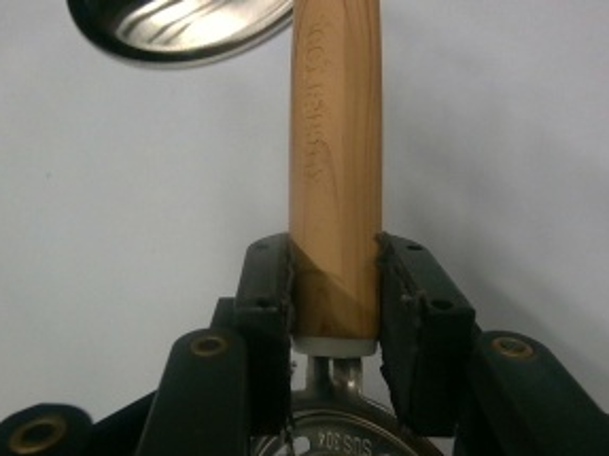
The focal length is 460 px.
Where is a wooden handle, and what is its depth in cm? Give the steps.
Location: (336, 56)
Opposite edges: (291, 169), (380, 169)
Size in pixels = 380 - 291 = 89 px
Physical size: about 2.1 cm
Distance from the camera = focal length * physical size / size in pixels = 460 * 2.1 / 89 = 10.9 cm
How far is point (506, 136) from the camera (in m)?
0.173
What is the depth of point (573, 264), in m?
0.155
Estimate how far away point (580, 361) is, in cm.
14.6
